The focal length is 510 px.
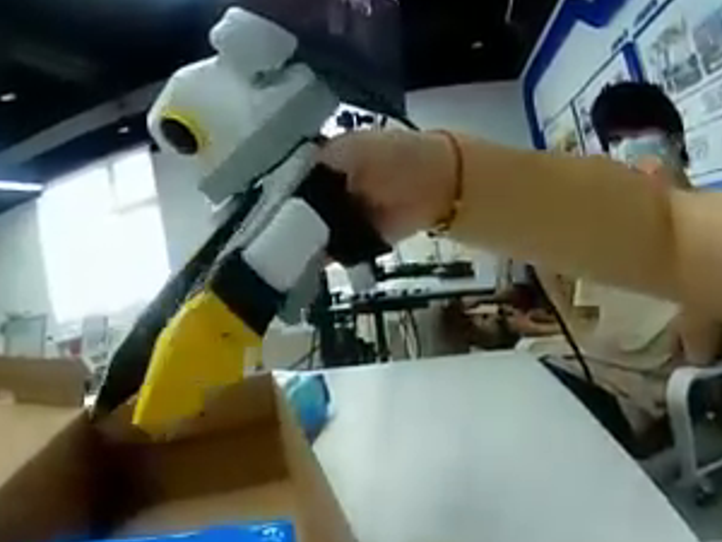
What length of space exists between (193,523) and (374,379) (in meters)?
0.428

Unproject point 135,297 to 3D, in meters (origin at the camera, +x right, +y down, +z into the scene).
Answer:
(-2.102, 0.200, 4.448)

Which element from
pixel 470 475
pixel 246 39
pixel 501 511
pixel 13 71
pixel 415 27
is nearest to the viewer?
pixel 246 39

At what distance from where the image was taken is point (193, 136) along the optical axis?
0.737ft

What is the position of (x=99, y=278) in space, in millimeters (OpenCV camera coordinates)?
(-2504, -10, 4473)

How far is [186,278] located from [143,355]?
45 mm

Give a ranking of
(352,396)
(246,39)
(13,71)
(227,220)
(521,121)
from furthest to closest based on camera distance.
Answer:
1. (521,121)
2. (13,71)
3. (352,396)
4. (227,220)
5. (246,39)

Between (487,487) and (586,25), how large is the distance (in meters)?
3.115

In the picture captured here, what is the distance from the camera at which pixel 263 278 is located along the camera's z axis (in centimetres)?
17.7

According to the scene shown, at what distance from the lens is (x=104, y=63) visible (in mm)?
3169

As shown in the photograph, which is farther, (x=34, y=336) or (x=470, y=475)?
(x=34, y=336)

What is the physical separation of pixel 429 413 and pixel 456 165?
328 millimetres

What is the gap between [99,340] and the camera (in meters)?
3.836

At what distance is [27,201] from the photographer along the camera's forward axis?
14.801ft

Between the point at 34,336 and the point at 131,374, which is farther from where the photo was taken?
the point at 34,336

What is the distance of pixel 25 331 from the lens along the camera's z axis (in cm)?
281.2

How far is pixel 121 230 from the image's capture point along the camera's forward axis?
14.710 ft

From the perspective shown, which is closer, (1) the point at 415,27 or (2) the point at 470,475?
(2) the point at 470,475

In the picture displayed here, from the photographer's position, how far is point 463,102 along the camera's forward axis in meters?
4.280

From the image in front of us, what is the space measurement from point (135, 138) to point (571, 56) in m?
3.801

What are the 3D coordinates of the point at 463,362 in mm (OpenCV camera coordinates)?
(157, 131, 752)

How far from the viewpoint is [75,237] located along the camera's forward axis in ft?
14.774

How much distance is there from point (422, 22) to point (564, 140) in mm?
1338
